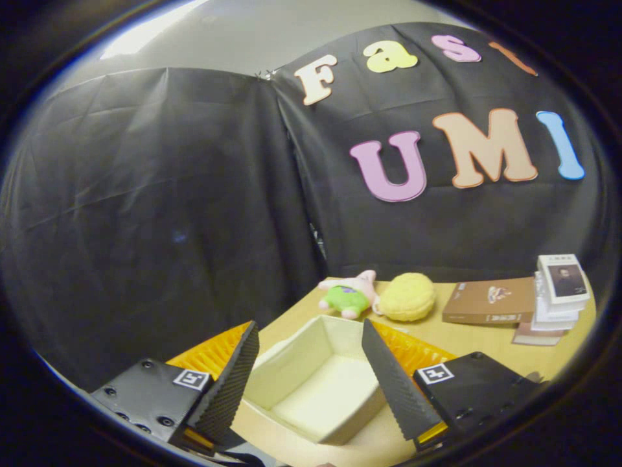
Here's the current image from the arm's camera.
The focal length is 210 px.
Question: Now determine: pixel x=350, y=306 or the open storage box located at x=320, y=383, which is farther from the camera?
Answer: pixel x=350, y=306

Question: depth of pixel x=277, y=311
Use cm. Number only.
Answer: 81.8

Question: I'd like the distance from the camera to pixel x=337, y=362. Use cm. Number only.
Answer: 41.6

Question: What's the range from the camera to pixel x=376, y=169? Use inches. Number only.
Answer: 33.1

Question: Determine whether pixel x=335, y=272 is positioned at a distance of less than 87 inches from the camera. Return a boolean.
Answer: True

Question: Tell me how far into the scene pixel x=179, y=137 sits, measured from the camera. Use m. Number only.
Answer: 0.598

